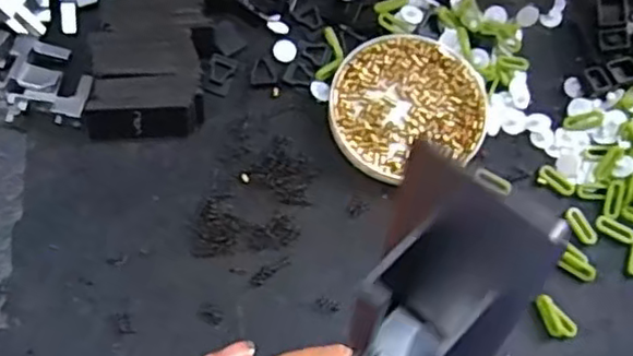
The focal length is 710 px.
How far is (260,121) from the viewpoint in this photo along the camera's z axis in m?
0.35

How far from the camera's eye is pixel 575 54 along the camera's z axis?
385 millimetres

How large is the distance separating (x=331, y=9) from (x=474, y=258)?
0.14m

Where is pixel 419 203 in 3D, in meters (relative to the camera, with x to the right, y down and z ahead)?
(0.049, 0.012, 0.349)

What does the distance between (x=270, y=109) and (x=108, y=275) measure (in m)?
0.11

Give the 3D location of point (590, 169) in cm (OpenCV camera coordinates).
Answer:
(13.4, -0.4, 36.0)

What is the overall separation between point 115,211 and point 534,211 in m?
0.20

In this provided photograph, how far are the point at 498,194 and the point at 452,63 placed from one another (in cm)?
6.9

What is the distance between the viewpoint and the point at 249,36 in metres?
0.36

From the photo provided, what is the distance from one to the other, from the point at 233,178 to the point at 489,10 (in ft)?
0.53

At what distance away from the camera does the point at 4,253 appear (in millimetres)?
315

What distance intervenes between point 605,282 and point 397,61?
5.69 inches

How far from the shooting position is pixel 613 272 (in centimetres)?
35.0

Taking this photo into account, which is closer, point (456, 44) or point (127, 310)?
point (127, 310)

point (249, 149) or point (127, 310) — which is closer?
point (127, 310)

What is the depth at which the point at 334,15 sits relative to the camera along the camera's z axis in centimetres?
36.9

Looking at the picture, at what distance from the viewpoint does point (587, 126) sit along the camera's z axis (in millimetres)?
368

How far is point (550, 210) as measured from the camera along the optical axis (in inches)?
13.90

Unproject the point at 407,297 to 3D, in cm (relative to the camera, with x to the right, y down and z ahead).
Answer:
(4.2, 5.6, 33.6)

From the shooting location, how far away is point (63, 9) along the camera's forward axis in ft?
1.15
